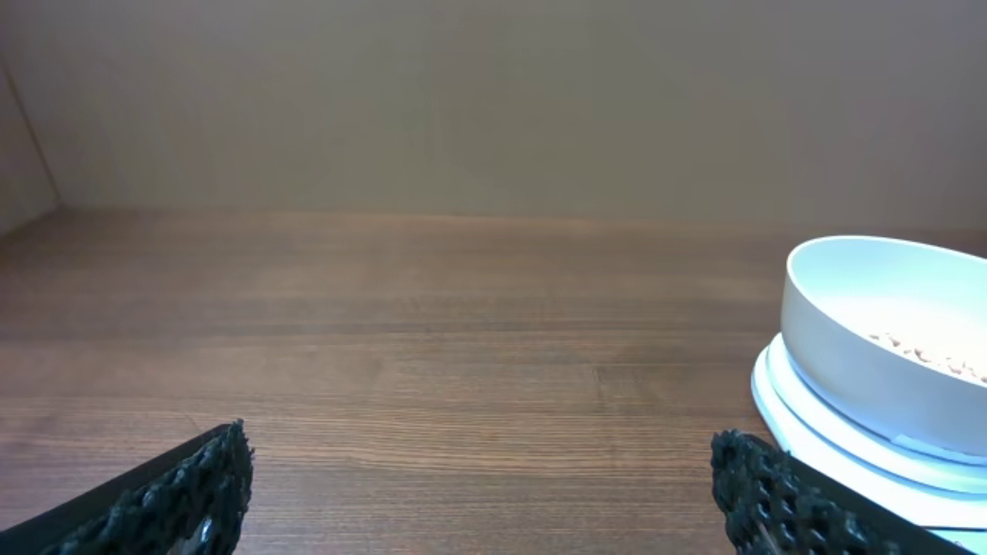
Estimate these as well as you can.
Question: Could you tell me how far to the left or right the white scale located at 930,487 is from the fingers?
[A] left: 0.231 metres
[B] right: 0.231 metres
Answer: B

Question: what depth is the white scale located at 930,487 at
[A] 0.262 metres
[B] 0.184 metres
[C] 0.129 metres
Answer: A

Question: Please say if the bowl located at 869,284 is on the left or right of the tool.
[A] left
[B] right
Answer: B

Question: Tool tip moves 0.6 metres along its heading. Still short of the bowl located at 869,284 afterwards?
[A] Yes
[B] No
Answer: B

Question: From the hand camera, give the white scale located at 930,487's vertical offset from the gripper centerline.
[A] up: 0.143 metres
[B] down: 0.143 metres
Answer: B

